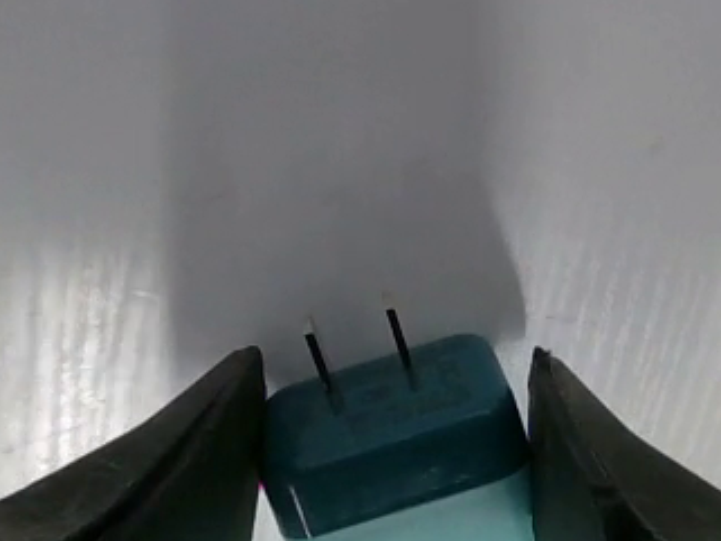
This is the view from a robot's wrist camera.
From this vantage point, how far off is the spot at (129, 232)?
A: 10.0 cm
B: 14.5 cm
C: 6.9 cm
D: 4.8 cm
B
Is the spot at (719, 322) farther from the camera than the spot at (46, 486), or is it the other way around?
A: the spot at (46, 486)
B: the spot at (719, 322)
B
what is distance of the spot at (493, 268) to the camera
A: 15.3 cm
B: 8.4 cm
A
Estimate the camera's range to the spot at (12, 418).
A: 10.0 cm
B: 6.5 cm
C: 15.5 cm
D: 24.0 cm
C
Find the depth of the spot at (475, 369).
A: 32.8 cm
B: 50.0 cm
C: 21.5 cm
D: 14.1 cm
D
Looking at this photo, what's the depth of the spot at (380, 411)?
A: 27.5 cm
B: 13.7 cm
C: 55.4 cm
B
